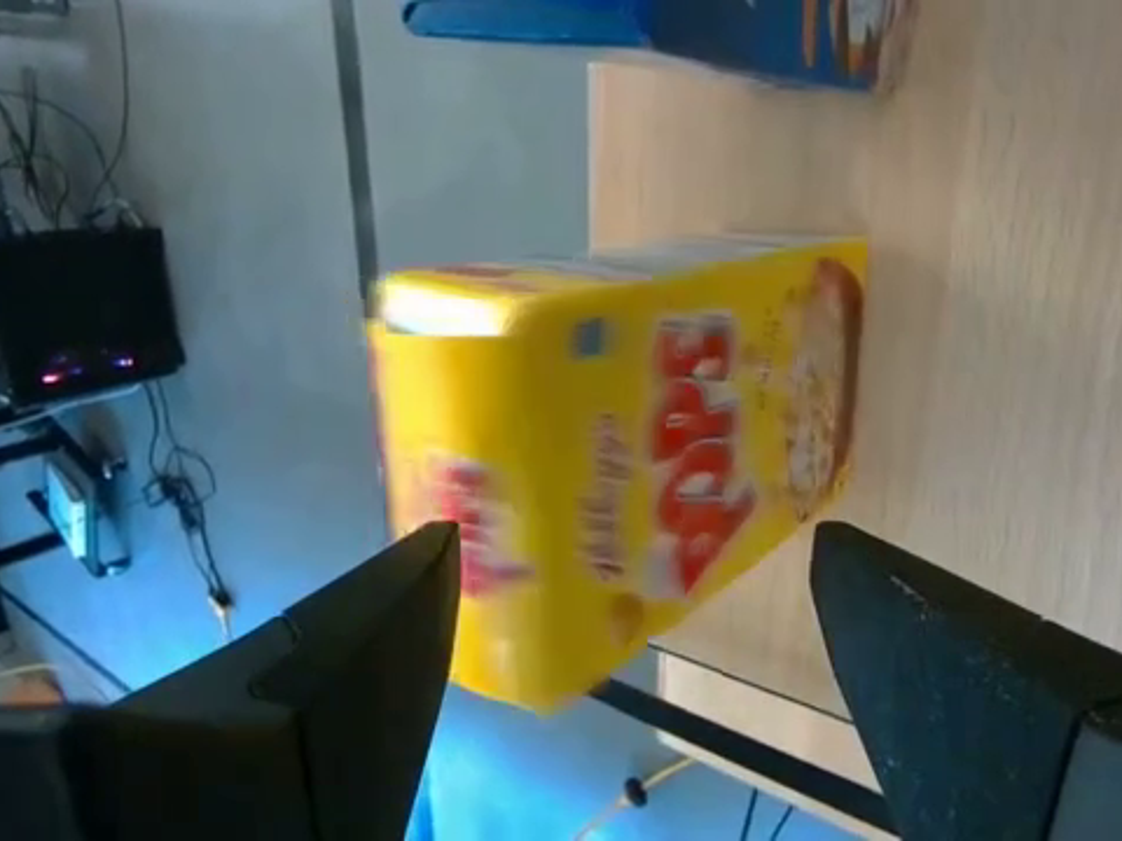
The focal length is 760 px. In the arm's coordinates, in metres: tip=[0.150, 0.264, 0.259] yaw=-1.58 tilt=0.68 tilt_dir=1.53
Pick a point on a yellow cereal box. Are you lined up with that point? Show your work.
Yellow cereal box: pixel (615, 386)
Going straight down, the gripper lands at: (902, 384)
Offset right in the picture ~ -0.017 m
Offset up in the picture ~ 0.019 m
Picture right, in the arm's axes = (cos(yaw), sin(yaw)) = (cos(-1.58), sin(-1.58)) = (-0.009, -1.000)
Picture up, in the arm's axes = (-sin(yaw), cos(yaw)) = (1.000, -0.009)
Move = offset right * picture right + offset up * picture up = -0.017 * (-0.009, -1.000) + 0.019 * (1.000, -0.009) = (0.019, 0.017) m
New position = tip + move = (0.150, 0.264) + (0.019, 0.017) = (0.169, 0.281) m
Length of the move = sqrt(0.019**2 + 0.017**2) = 0.025 m
Lined up (within 0.02 m)? 0.025 >= 0.02, so no
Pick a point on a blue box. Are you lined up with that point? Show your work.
Blue box: pixel (767, 38)
Going straight down, the gripper lands at: (902, 384)
Offset right in the picture ~ -0.007 m
Offset up in the picture ~ 0.073 m
Picture right, in the arm's axes = (cos(yaw), sin(yaw)) = (cos(-1.58), sin(-1.58)) = (-0.009, -1.000)
Picture up, in the arm's axes = (-sin(yaw), cos(yaw)) = (1.000, -0.009)
Move = offset right * picture right + offset up * picture up = -0.007 * (-0.009, -1.000) + 0.073 * (1.000, -0.009) = (0.073, 0.006) m
New position = tip + move = (0.150, 0.264) + (0.073, 0.006) = (0.223, 0.270) m
Length of the move = sqrt(0.073**2 + 0.006**2) = 0.073 m
Lined up (within 0.02 m)? 0.073 >= 0.02, so no
